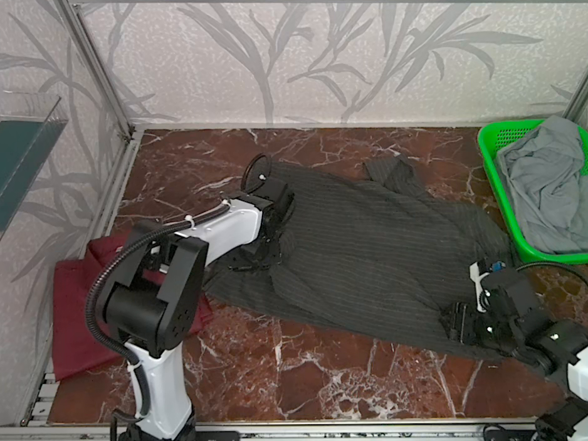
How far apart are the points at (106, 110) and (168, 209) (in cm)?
33.7
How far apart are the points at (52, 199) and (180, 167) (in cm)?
29.5
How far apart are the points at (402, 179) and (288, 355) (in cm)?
49.1
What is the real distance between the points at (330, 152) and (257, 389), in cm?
58.8
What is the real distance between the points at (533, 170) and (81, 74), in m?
1.10
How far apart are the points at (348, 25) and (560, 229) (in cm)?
65.0
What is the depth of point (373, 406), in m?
0.81
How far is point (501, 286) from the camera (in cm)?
67.1
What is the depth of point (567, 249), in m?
0.98
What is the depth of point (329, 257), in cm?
98.8
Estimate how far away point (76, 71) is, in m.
1.06
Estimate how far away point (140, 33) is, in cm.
106.7
